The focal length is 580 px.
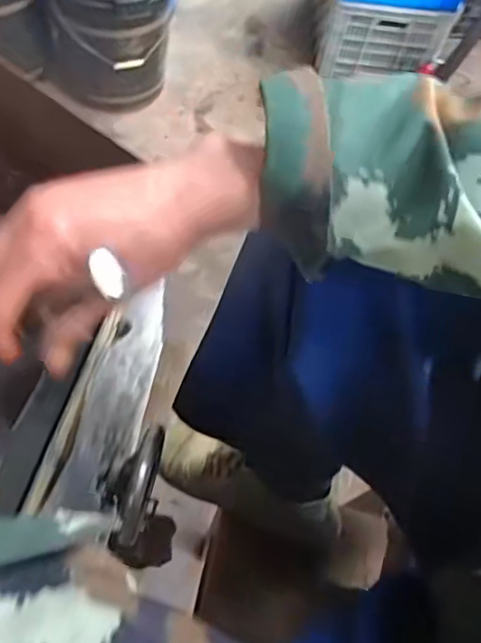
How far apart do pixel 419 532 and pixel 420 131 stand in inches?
12.24

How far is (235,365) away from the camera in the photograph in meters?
0.530

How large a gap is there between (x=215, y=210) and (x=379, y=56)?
184.8 cm

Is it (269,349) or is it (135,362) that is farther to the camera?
(135,362)

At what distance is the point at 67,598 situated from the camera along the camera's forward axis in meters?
0.224

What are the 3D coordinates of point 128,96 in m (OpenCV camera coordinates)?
(-0.372, -0.730, 1.821)

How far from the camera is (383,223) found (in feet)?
1.047

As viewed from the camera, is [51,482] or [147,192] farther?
[51,482]

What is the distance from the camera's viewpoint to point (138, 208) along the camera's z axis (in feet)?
0.959

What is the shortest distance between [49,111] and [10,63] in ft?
4.798

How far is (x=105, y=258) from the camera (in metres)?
0.257

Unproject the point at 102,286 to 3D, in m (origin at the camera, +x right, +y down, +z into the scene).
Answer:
(-0.063, -0.017, 0.256)

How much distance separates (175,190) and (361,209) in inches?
3.90

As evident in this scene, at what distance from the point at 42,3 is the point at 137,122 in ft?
1.381

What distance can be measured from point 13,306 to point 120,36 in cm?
151.9

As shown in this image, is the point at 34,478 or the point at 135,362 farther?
the point at 135,362

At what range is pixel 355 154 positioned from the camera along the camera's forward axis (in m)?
0.299

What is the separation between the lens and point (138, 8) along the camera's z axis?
1.515 m

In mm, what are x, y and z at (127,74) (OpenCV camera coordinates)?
(-363, -775, 1760)

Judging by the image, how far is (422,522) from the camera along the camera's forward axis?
18.64 inches

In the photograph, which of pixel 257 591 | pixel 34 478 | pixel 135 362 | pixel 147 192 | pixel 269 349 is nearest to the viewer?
pixel 147 192

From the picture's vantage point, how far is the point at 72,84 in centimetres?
177.1

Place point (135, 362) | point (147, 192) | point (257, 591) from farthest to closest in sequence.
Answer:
point (257, 591)
point (135, 362)
point (147, 192)
